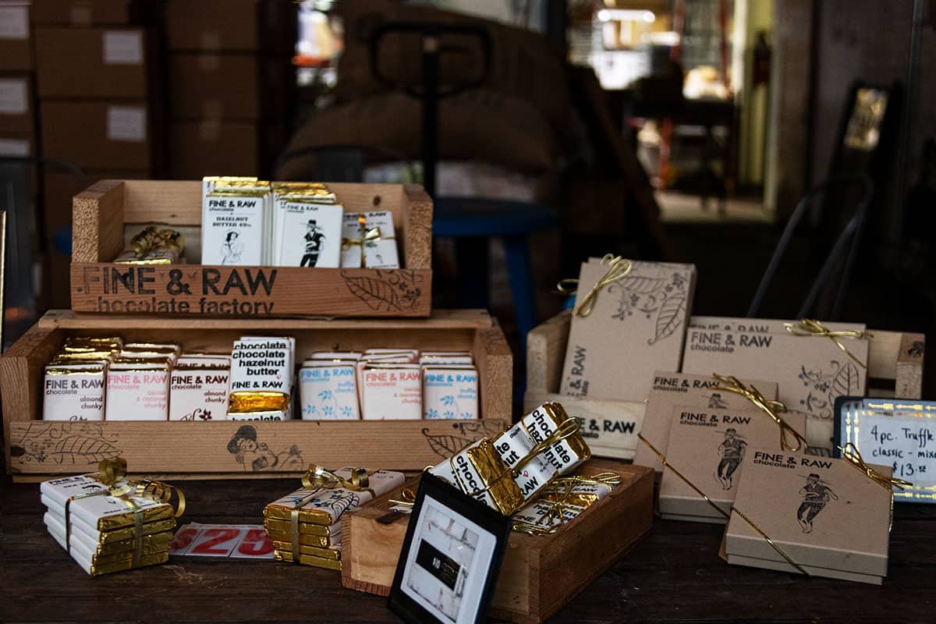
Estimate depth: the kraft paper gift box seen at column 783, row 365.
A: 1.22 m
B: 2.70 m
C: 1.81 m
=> C
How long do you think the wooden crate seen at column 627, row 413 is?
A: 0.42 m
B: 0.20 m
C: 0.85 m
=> A
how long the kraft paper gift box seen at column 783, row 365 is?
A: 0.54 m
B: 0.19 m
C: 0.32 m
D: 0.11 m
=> B
